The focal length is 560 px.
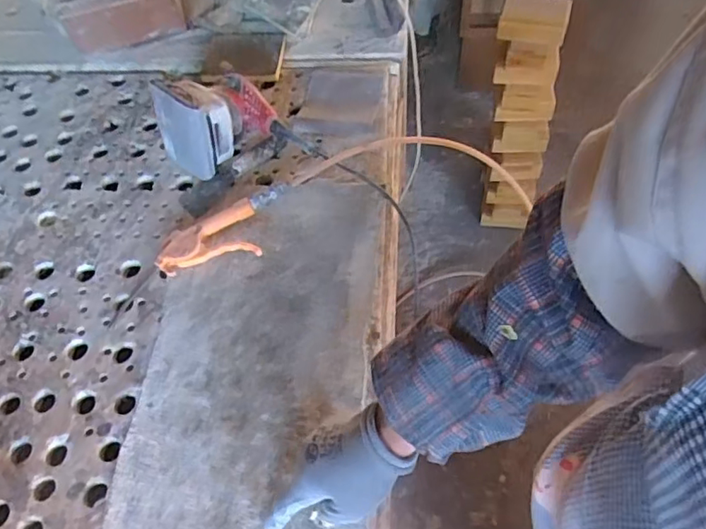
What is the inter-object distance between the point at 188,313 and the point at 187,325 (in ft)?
0.051

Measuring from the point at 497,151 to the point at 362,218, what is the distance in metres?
0.660

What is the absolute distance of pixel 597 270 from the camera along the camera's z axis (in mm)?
298

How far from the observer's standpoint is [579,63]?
5.759 ft

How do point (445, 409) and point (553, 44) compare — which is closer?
point (445, 409)

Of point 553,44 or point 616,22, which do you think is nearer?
point 553,44

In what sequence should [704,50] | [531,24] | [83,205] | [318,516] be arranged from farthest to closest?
[531,24] > [83,205] > [318,516] > [704,50]

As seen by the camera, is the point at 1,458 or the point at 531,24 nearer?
the point at 1,458

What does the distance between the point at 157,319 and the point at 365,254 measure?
257 mm

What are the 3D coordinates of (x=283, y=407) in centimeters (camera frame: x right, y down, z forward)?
(-7.3, 15.3, 58.9)

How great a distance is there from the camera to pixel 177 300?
0.673 m

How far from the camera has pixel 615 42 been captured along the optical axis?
1.754 meters

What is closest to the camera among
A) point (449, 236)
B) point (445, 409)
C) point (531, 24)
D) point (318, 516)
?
point (445, 409)

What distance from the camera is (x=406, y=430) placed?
421mm

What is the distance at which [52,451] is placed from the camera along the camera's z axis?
23.25 inches

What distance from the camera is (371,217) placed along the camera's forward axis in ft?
2.363

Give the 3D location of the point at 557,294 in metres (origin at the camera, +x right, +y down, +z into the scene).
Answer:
(0.132, 0.020, 0.364)

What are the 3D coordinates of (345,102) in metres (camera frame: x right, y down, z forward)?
(-0.010, -0.231, 0.820)

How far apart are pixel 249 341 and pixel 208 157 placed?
26.7cm

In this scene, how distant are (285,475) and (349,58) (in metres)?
0.622

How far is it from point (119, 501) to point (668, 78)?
1.888 feet

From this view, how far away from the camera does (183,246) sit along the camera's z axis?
690mm

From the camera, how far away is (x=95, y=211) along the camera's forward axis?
76.0 centimetres
